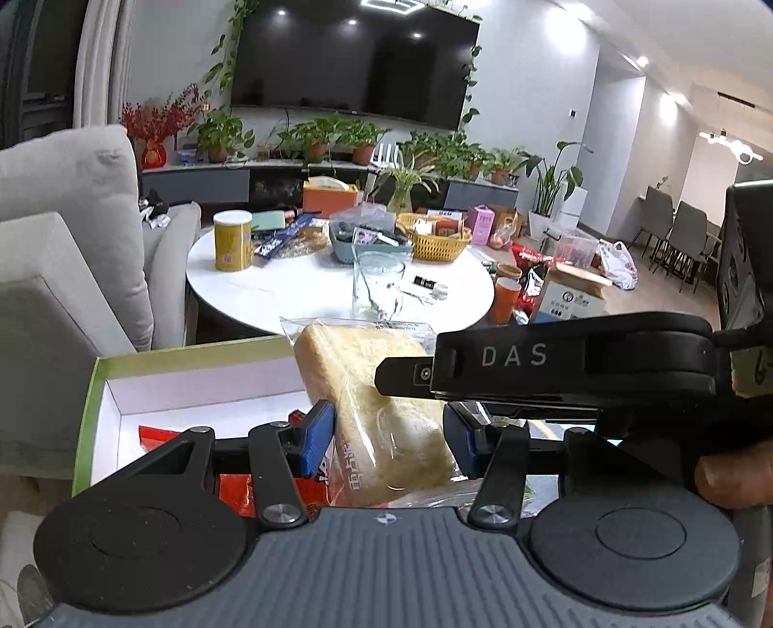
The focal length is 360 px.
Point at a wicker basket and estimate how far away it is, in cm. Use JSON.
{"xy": [428, 247], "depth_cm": 88.3}
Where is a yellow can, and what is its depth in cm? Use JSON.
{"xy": [232, 225], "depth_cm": 66.4}
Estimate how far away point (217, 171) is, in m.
1.782
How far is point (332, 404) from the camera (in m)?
0.149
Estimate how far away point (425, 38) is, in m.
1.857
